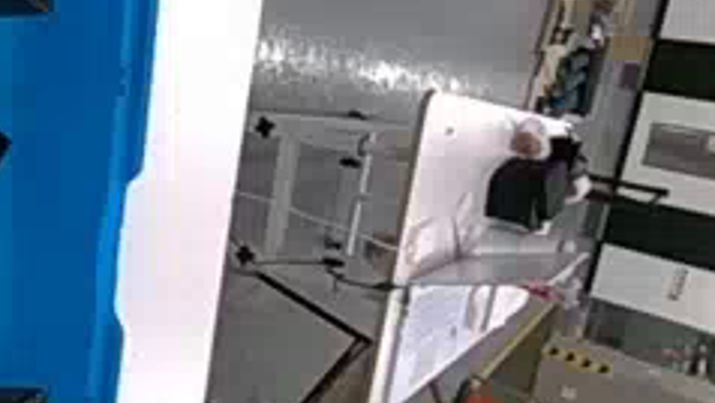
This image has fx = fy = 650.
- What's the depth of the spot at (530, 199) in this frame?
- around 142 cm
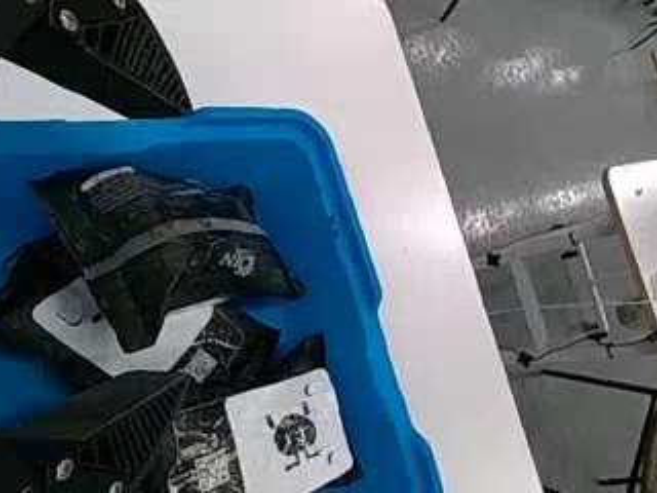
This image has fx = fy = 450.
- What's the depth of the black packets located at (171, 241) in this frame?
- around 19 cm
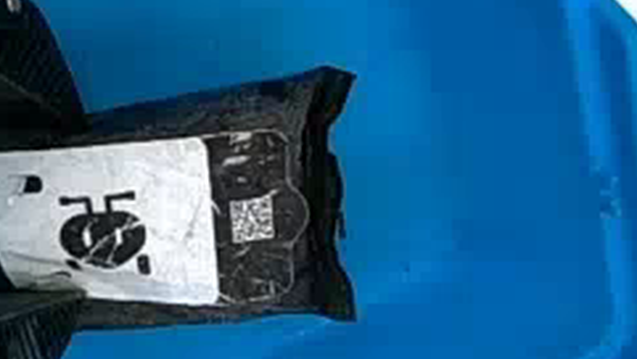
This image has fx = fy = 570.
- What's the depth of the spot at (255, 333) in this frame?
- around 23 cm
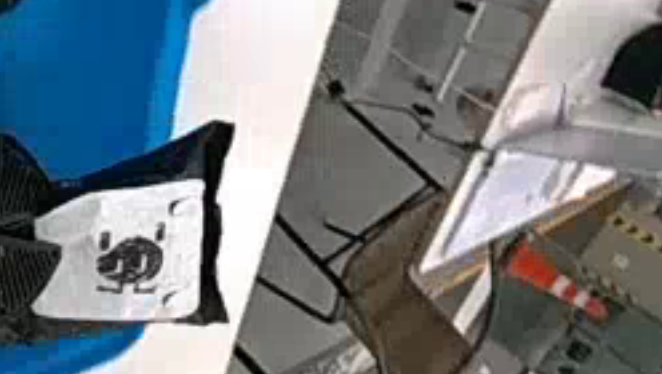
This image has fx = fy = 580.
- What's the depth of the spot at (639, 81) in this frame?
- around 125 cm
